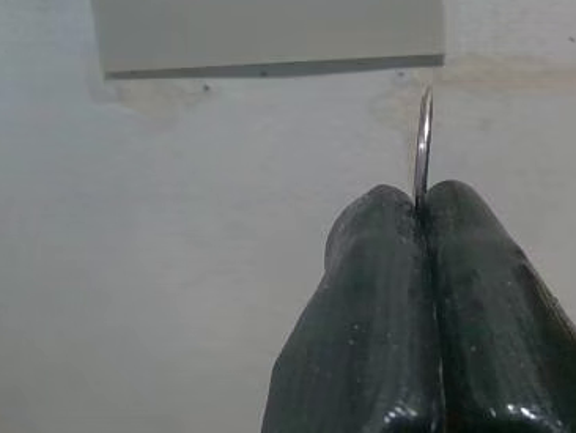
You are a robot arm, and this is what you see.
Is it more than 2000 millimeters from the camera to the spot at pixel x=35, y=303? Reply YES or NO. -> NO
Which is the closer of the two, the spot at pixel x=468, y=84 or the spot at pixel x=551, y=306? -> In the depth comparison of the spot at pixel x=468, y=84 and the spot at pixel x=551, y=306, the closer one is the spot at pixel x=551, y=306.
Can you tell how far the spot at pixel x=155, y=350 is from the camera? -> The depth of the spot at pixel x=155, y=350 is 667 millimeters.
